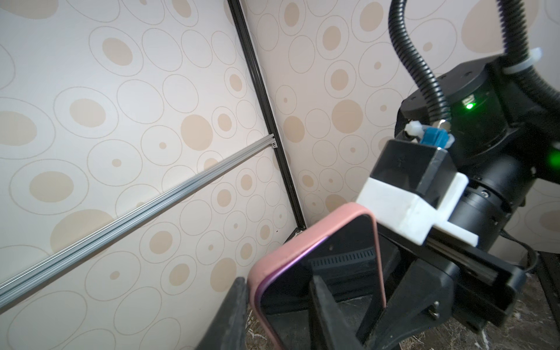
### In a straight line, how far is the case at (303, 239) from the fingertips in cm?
Approx. 2.6 cm

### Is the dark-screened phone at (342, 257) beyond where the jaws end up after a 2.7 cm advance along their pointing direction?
No

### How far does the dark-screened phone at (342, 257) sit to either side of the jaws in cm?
Right by 3.5 cm

